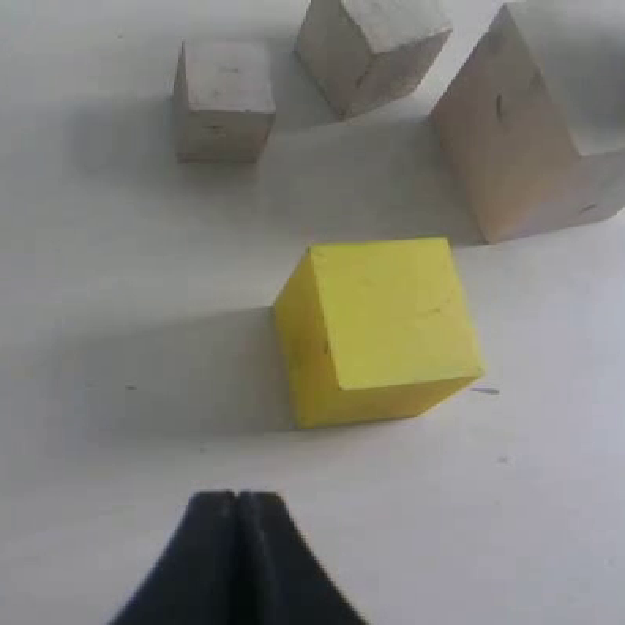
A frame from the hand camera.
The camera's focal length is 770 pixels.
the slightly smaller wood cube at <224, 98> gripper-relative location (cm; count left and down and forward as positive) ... [0.6, -5.3, 26.1]
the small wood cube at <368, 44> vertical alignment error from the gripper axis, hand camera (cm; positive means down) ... -7.4
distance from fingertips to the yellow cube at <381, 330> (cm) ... 18.5
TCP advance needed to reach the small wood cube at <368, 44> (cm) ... 28.4
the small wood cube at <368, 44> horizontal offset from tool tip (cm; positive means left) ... -5.9
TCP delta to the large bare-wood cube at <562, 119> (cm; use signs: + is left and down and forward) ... [-13.3, -4.5, 23.5]
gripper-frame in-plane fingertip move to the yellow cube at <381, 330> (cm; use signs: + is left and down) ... [-5.3, 2.6]
